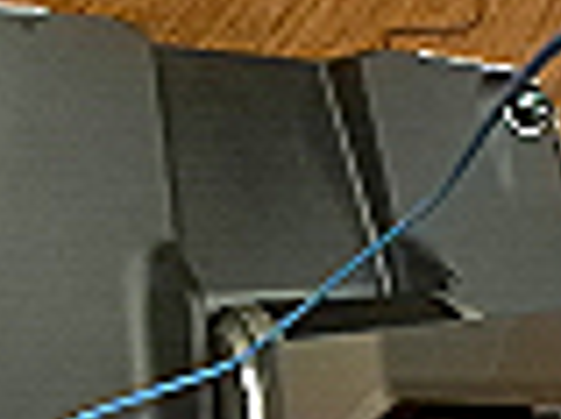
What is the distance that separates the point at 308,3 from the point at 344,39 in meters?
0.071

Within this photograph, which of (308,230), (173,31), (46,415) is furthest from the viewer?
(173,31)

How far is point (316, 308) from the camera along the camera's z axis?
0.400m

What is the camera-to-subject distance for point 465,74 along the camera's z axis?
0.644 meters

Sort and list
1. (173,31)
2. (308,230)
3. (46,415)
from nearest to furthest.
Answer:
1. (46,415)
2. (308,230)
3. (173,31)

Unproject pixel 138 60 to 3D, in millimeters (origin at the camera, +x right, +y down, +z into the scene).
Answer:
(-107, -112, 494)

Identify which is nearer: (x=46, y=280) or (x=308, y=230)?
(x=46, y=280)

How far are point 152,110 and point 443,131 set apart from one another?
0.905 ft

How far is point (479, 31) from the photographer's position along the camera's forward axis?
3.482 ft

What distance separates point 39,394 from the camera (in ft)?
1.258

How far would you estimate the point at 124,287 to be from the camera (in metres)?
0.424

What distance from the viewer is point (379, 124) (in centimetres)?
58.0

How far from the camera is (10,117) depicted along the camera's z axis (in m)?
0.442

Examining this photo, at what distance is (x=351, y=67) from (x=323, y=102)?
4.1cm

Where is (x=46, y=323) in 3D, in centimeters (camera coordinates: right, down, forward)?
(-14.8, 7.2, 40.1)

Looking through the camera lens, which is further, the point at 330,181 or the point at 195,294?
the point at 330,181

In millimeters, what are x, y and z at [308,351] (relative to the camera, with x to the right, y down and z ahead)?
(15, 74, 329)

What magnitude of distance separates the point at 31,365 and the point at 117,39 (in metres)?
0.250

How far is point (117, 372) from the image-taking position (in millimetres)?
401

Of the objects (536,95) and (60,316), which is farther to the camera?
(536,95)

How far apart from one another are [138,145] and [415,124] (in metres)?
0.261

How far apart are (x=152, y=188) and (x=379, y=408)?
239 millimetres

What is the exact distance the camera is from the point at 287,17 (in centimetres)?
92.4
